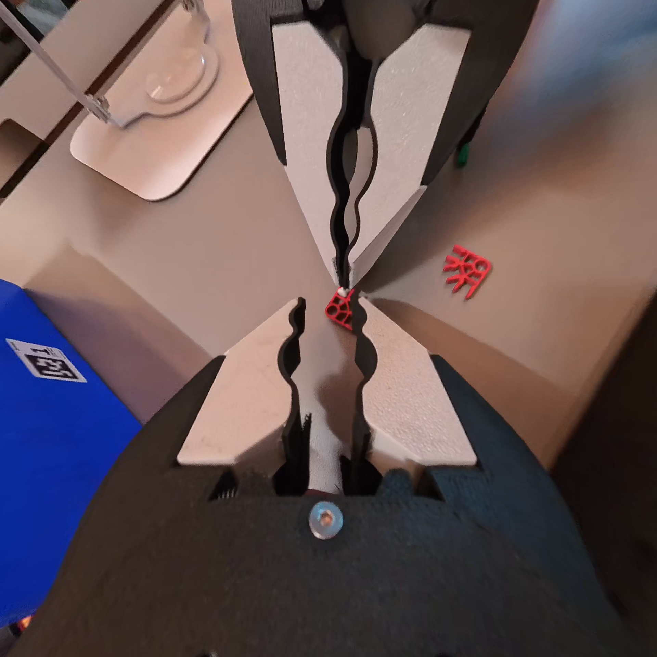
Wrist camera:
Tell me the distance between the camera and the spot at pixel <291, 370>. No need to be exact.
About 11 centimetres.
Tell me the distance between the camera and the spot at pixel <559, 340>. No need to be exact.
About 14 centimetres.
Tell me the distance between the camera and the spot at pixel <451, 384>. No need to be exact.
About 8 centimetres.
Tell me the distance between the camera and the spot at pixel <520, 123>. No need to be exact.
About 17 centimetres.
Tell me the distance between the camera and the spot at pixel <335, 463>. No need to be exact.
About 15 centimetres.
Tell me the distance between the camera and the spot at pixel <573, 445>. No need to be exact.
About 13 centimetres.
